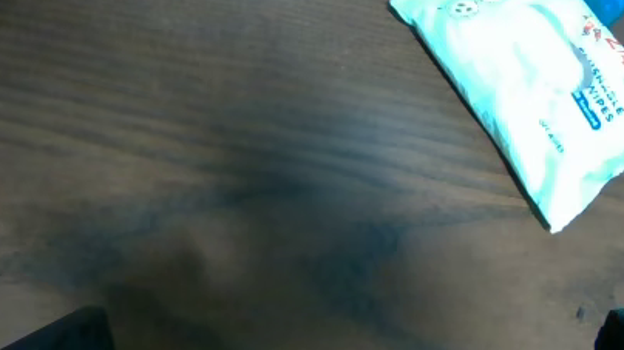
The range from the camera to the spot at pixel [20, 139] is 192 mm.
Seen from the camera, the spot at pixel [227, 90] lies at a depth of 212 mm.
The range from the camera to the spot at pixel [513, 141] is 206 mm.
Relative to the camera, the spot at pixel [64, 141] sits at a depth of 194 mm.
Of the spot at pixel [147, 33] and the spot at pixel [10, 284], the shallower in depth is the spot at pixel [10, 284].
